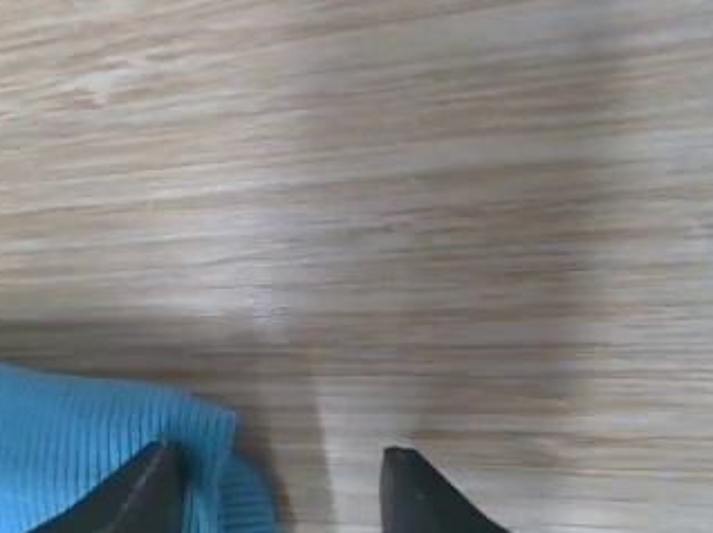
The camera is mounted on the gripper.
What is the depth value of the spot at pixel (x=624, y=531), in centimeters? 14.6
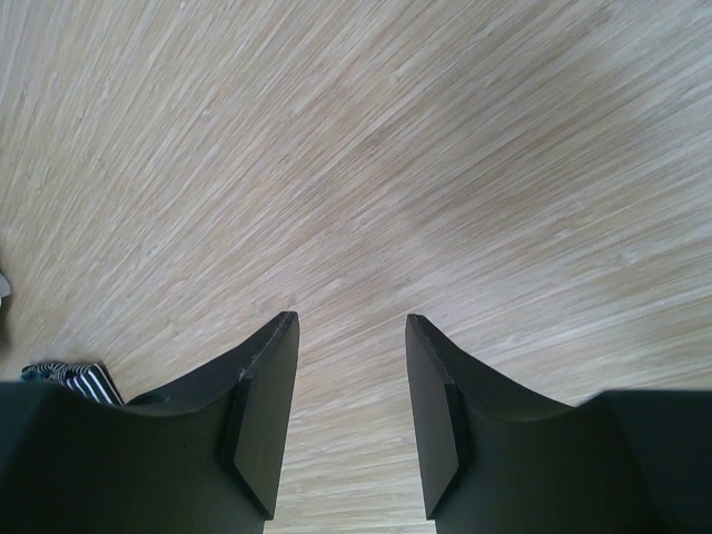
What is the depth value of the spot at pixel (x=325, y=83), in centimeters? 21.4
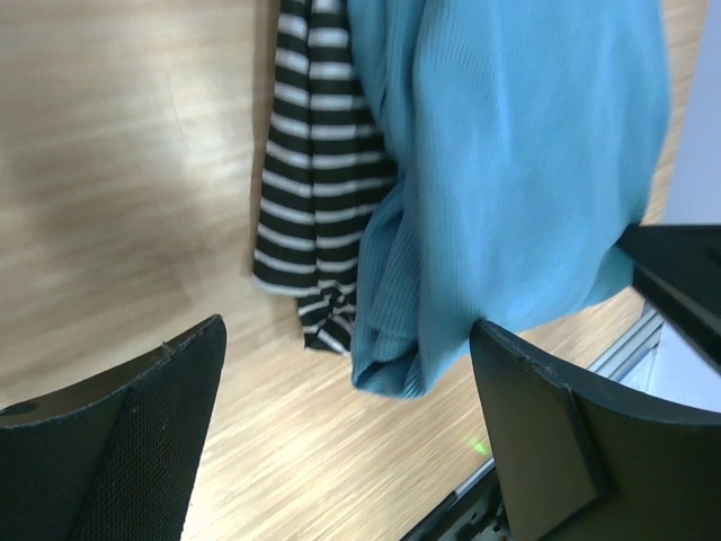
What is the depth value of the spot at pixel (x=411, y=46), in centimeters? 12.6
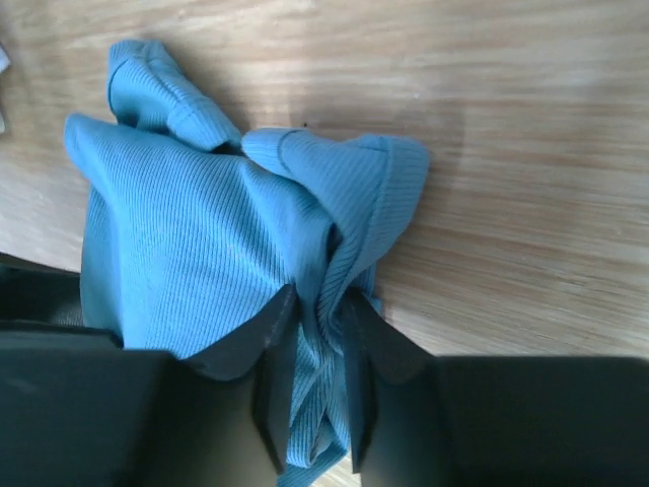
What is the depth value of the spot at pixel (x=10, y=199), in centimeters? 37.9
